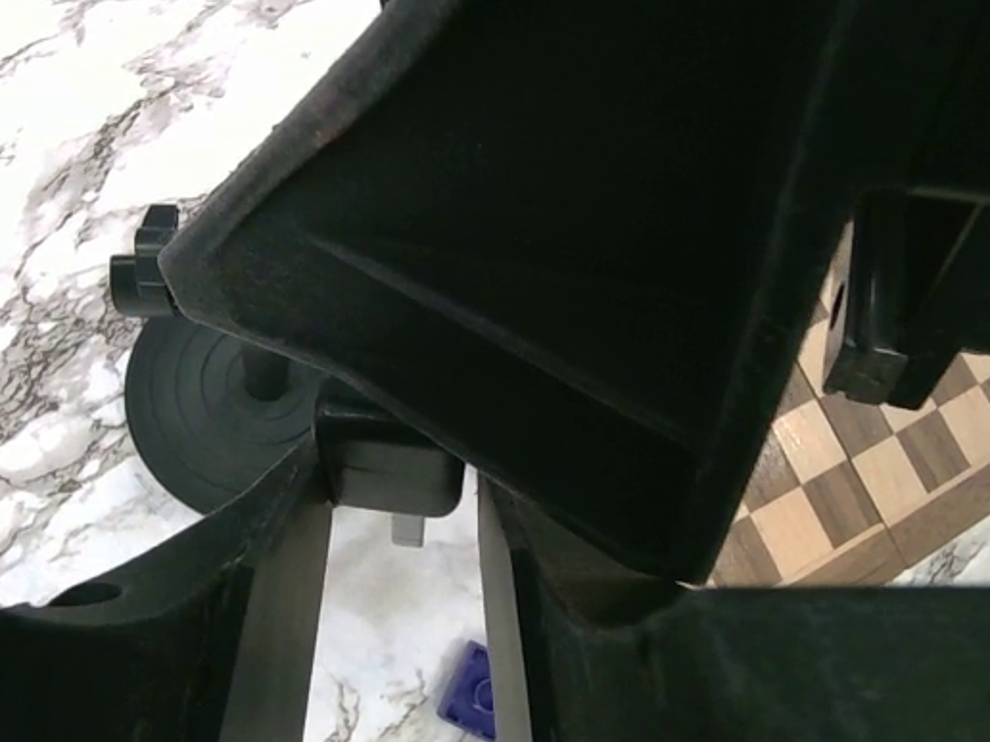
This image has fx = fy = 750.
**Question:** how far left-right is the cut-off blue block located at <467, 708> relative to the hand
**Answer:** right by 0.018 metres

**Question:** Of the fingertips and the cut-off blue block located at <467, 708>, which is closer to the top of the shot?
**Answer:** the fingertips

